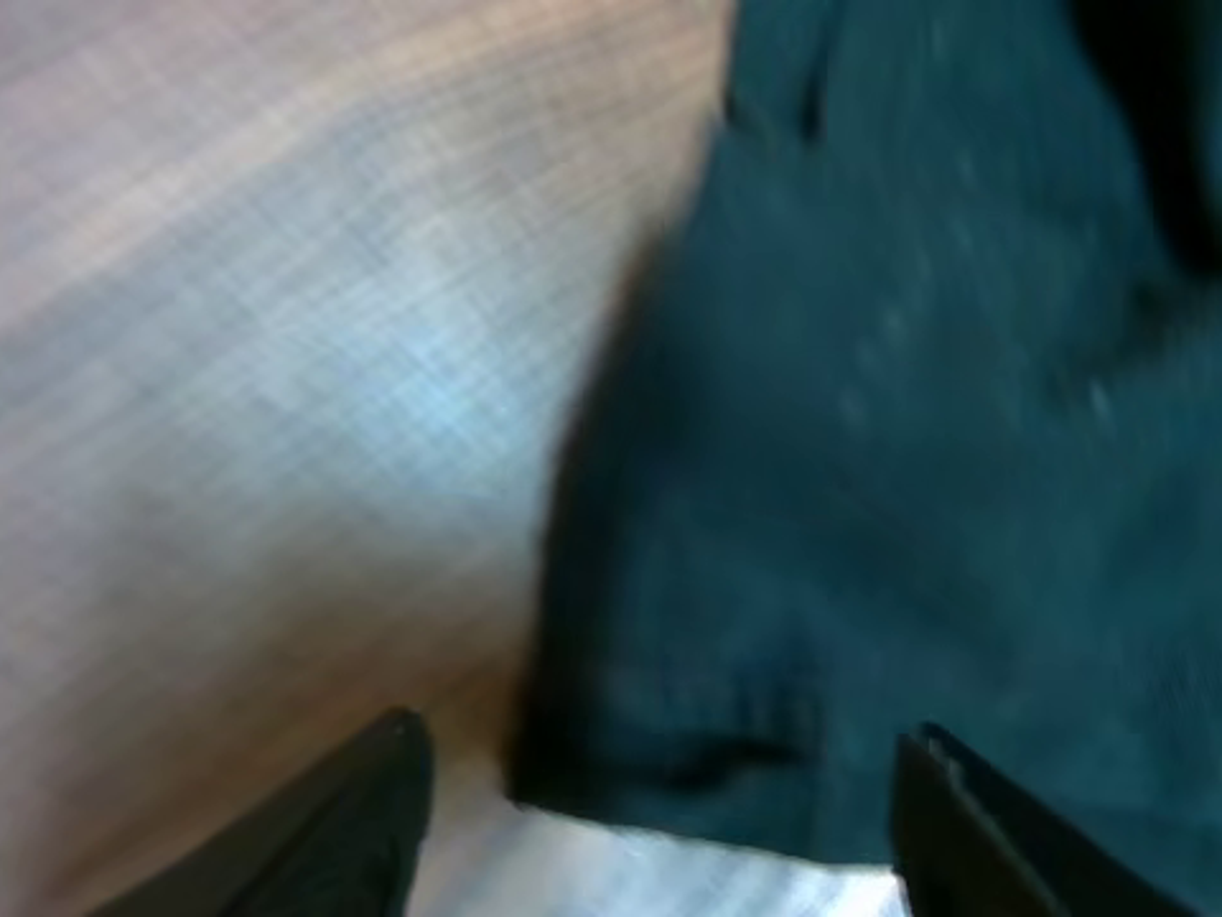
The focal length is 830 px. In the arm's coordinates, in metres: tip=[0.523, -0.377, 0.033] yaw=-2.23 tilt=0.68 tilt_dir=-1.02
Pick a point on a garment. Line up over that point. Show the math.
Garment: at (1017, 482)
Spot straight below the gripper: (602, 716)
Error right in the image ~ 0.070 m
Error up in the image ~ 0.038 m
Image right, in the arm's axes = (cos(yaw), sin(yaw)) = (cos(-2.23), sin(-2.23)) = (-0.612, -0.790)
Image up, in the arm's axes = (-sin(yaw), cos(yaw)) = (0.790, -0.612)
Move = error right * image right + error up * image up = 0.070 * (-0.612, -0.790) + 0.038 * (0.790, -0.612) = (-0.013, -0.079) m
New position = tip + move = (0.523, -0.377) + (-0.013, -0.079) = (0.510, -0.456) m
Length of the move = sqrt((-0.013)**2 + (-0.079)**2) = 0.080 m
Lined up to begin with (within 0.02 m)? 0.080 >= 0.02, so no
